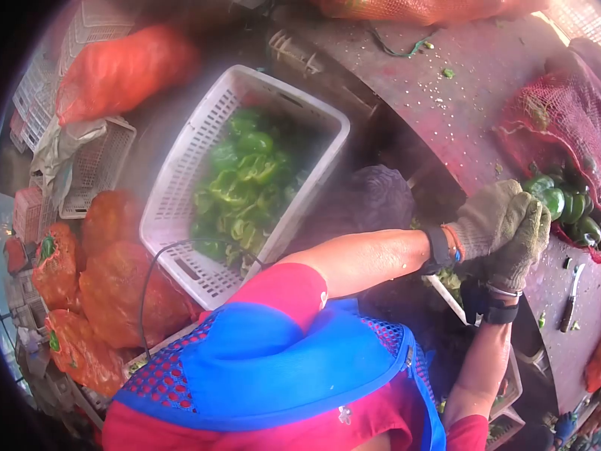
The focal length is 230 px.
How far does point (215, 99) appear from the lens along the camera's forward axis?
0.477m

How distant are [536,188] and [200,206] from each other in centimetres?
77.3

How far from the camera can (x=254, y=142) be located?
0.526 meters

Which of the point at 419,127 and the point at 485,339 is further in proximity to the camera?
the point at 419,127

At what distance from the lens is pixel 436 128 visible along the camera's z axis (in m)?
0.304

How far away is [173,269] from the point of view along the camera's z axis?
0.495 metres

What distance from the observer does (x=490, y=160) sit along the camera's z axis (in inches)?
11.11

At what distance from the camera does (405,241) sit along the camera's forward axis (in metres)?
0.235

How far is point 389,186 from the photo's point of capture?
254 mm

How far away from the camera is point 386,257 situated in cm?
23.3

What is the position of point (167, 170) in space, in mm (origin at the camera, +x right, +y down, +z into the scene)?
(-336, -136, 498)

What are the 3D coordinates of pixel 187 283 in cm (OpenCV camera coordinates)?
(-27.4, 13.3, 49.5)

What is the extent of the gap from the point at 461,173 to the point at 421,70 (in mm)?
201

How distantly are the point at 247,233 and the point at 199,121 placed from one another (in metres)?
0.320

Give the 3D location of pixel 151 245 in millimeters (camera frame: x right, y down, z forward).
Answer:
(-392, 46, 512)

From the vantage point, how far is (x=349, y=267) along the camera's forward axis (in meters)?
0.234

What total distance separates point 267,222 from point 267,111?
321 millimetres

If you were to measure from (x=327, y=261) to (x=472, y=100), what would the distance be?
38.4 cm

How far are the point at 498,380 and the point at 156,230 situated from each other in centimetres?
78.8
